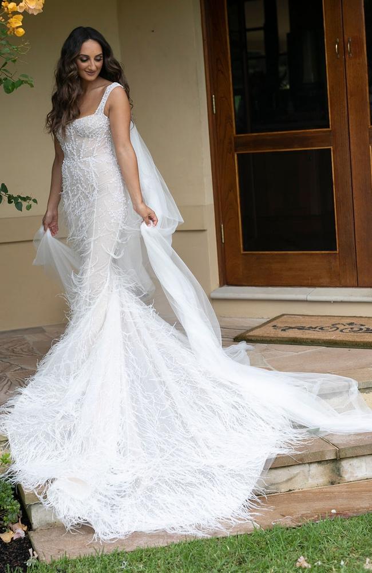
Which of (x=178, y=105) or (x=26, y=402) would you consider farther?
(x=178, y=105)

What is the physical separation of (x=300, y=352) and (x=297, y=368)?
374 millimetres

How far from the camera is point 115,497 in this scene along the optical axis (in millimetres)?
3023

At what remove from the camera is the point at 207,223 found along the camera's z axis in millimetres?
5656

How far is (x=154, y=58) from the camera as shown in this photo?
18.5ft

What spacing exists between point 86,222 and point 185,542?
1656 millimetres

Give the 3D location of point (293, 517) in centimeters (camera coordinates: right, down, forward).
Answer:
(43, 92, 301)

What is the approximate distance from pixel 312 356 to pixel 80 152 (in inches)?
71.6

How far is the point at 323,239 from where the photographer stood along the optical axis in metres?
5.46

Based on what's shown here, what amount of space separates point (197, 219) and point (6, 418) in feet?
8.31

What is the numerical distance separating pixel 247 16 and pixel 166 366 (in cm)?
295

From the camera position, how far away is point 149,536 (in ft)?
9.49

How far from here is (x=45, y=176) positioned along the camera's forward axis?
18.8ft

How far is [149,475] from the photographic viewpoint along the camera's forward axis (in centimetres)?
310

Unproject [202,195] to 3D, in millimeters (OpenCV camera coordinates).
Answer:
(126, -676, 5641)

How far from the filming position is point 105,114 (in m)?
3.54

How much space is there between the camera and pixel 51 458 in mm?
3221

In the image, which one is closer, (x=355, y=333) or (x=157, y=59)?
(x=355, y=333)

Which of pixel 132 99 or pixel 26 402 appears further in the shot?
pixel 132 99

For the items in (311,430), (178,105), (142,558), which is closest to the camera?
(142,558)

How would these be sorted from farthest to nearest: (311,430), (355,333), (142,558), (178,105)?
(178,105), (355,333), (311,430), (142,558)

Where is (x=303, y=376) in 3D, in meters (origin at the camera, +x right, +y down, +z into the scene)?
(0.61, 0.47, 3.92)

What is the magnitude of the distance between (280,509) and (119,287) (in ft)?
4.32
